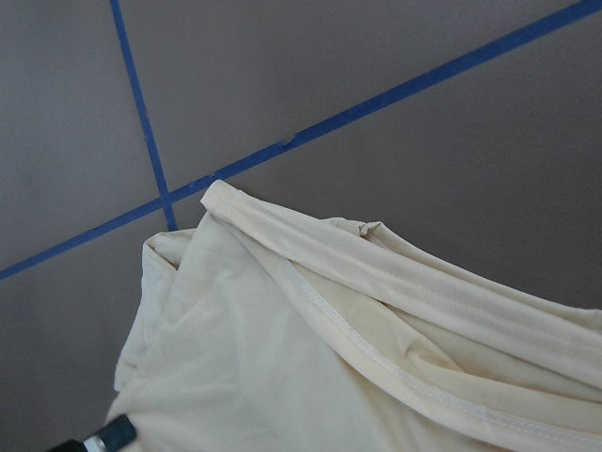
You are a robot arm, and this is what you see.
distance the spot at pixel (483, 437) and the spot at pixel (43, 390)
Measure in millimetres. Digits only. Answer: 441
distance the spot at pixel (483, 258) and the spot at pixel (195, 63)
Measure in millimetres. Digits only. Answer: 283
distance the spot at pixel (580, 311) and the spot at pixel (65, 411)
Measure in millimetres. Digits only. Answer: 475
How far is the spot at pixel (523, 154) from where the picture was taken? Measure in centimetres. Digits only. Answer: 26.9
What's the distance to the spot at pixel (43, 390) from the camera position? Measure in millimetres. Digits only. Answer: 465
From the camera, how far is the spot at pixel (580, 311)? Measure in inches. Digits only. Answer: 9.6
